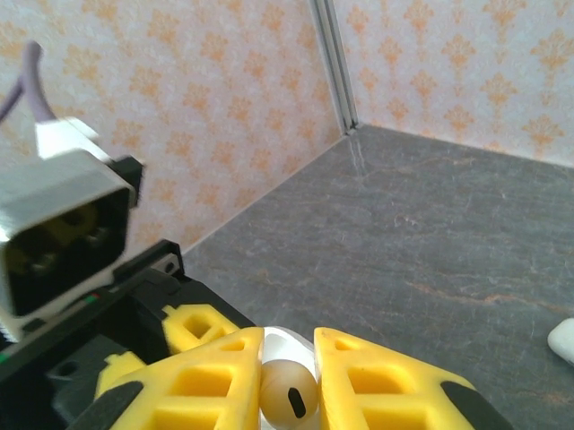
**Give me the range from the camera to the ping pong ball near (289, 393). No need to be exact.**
about 89mm

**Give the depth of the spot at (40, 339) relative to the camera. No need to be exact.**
about 127mm

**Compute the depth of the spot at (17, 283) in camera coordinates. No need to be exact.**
about 99mm

